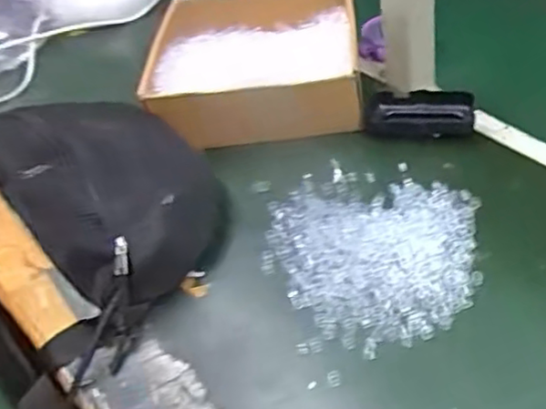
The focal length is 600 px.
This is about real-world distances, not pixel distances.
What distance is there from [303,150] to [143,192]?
157mm

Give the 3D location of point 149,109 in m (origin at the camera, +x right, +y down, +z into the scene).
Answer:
(-0.109, -0.090, 0.622)

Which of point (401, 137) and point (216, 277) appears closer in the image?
point (216, 277)

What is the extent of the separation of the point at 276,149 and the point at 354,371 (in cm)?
26.6

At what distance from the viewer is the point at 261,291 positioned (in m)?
0.508

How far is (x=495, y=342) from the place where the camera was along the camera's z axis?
1.373 ft

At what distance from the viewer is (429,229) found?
19.22 inches

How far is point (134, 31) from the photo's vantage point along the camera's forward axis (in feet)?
2.919

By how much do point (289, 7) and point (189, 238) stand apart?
1.082 ft

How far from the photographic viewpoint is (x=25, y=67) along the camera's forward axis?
840mm

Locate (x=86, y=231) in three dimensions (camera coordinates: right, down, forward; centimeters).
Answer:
(-13.4, 2.0, 52.3)

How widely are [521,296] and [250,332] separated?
0.209 m

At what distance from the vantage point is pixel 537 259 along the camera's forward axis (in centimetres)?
45.9

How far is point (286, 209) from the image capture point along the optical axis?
1.816 feet

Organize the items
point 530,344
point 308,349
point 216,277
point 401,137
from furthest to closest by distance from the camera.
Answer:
point 401,137 > point 216,277 > point 308,349 > point 530,344

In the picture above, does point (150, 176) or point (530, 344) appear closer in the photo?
point (530, 344)

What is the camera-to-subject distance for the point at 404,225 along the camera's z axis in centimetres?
49.4

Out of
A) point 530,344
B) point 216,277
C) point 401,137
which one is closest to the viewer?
point 530,344

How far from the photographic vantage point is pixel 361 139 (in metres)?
0.607

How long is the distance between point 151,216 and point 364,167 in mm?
187

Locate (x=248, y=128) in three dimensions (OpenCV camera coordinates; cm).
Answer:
(-2.0, -7.6, 62.9)

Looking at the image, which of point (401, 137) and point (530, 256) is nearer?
point (530, 256)
